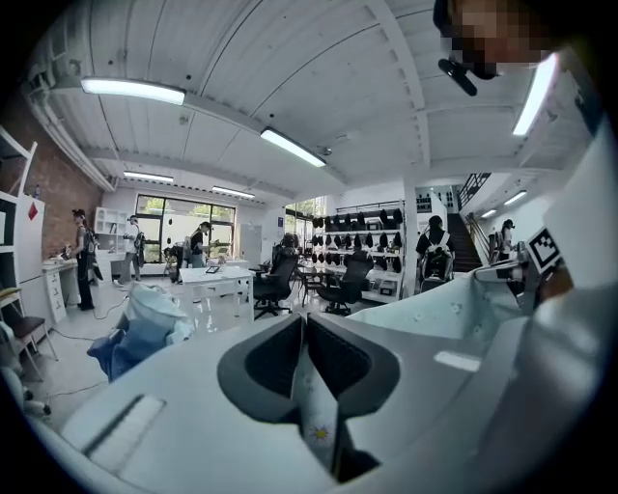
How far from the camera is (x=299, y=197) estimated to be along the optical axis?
15.192ft

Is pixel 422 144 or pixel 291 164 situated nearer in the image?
pixel 422 144

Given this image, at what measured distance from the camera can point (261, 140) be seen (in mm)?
2127

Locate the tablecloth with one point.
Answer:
(311, 410)

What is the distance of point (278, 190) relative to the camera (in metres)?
4.33

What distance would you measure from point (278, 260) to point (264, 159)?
2100 mm

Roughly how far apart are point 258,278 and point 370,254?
2.08 m

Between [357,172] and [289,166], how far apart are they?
1611 mm

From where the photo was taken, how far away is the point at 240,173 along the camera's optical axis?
3.26 metres

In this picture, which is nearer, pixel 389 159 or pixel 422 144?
pixel 422 144

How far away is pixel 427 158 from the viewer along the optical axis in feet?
6.21

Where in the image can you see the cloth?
(453, 304)

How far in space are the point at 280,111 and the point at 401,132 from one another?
1816mm

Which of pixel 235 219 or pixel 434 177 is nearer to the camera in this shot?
pixel 434 177

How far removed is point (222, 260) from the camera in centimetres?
173.6

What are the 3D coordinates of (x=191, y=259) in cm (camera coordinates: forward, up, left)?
(240.4, -27.7, 217.4)

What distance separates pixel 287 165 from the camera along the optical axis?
3.01 m

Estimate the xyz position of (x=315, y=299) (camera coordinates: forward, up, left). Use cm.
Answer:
(293.4, -115.2, -23.2)

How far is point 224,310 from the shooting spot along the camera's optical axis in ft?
7.33
